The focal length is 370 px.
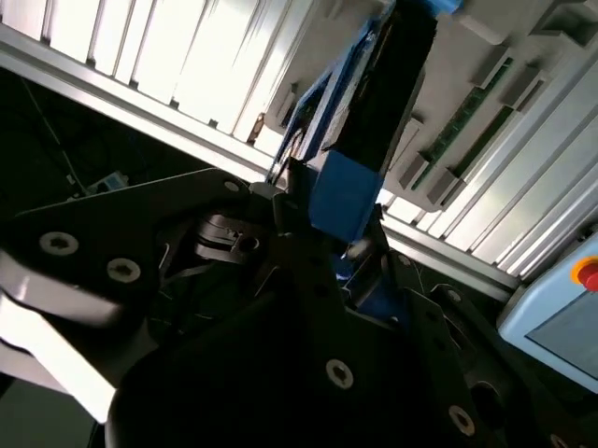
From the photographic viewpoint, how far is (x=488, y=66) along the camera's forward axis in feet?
1.031

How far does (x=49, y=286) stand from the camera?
61 mm

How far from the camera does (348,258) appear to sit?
0.426 feet

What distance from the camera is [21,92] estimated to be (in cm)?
113.0

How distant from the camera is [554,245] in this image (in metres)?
0.425

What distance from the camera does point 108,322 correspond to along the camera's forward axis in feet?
0.210

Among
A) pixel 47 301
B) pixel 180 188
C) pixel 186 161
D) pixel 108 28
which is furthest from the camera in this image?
pixel 186 161

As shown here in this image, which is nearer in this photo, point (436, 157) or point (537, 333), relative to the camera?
point (436, 157)

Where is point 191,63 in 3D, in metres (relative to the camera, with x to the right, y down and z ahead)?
(-0.096, -0.144, 0.332)

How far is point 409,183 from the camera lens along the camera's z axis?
35.5 cm

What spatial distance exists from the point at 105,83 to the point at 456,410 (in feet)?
1.246

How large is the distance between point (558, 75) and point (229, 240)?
374mm

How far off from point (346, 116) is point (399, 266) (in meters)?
0.057

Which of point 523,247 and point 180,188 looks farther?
point 523,247

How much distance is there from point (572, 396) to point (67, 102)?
8.152 ft

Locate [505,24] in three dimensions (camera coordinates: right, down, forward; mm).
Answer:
(107, -102, 188)

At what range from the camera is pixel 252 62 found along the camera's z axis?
13.04 inches

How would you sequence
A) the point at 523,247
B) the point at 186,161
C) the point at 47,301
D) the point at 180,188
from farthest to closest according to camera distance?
the point at 186,161 → the point at 523,247 → the point at 180,188 → the point at 47,301

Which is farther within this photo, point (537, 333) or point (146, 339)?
point (537, 333)

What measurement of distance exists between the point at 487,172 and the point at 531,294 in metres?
0.156

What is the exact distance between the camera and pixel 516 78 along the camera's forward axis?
1.065 ft

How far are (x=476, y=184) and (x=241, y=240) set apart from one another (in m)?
0.351

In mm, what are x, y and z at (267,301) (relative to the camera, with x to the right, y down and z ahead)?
(-7, 18, 84)
